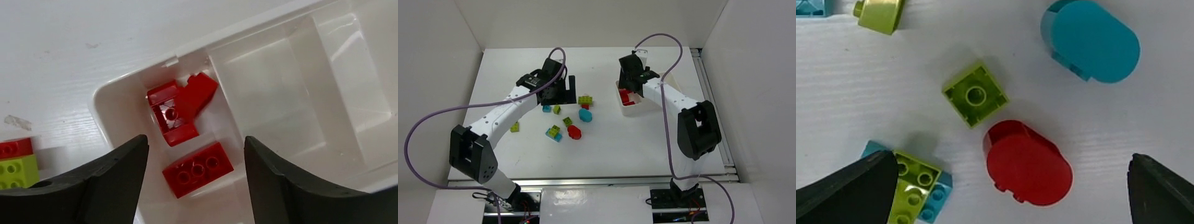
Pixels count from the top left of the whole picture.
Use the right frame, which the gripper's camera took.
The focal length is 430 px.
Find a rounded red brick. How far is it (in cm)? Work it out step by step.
Pixel: (1028, 165)
Edges: (992, 145), (1068, 191)
Span in the image = sqrt((1068 - 992)**2 + (191 - 145)**2) = 89 px
Physical span ~ 6.2 cm
Depth = focal length * physical span / span in the image = 430 * 6.2 / 89 = 30.0 cm
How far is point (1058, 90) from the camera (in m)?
0.30
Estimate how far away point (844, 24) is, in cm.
26.8
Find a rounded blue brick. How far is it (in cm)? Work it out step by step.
Pixel: (1094, 43)
Edges: (1068, 69), (1110, 13)
Span in the image = sqrt((1110 - 1068)**2 + (69 - 13)**2) = 70 px
Physical span ~ 4.3 cm
Depth = focal length * physical span / span in the image = 430 * 4.3 / 70 = 26.4 cm
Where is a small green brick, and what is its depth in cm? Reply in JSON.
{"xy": [975, 93], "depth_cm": 27.7}
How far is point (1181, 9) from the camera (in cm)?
30.3
